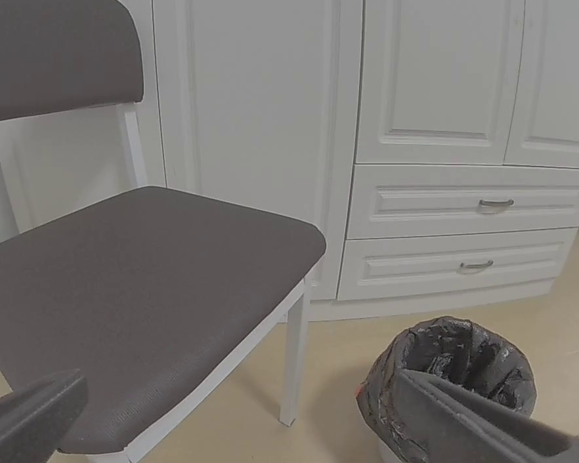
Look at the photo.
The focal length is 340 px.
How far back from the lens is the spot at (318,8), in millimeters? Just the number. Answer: 562
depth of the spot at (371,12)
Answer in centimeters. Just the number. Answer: 57.8
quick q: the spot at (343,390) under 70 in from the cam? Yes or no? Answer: Yes.
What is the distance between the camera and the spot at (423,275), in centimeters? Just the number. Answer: 89.4
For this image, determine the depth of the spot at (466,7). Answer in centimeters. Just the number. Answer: 59.1
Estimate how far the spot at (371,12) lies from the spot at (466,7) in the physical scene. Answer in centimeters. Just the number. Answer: 22.0
